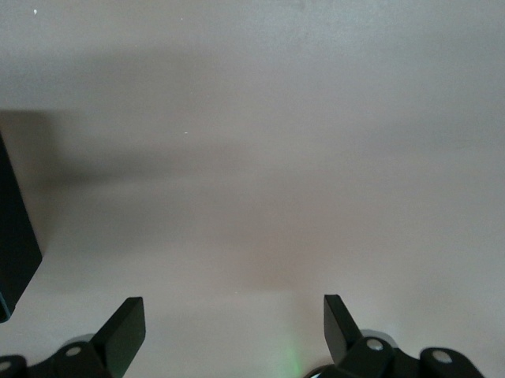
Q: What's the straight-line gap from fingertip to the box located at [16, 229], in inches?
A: 14.3 inches
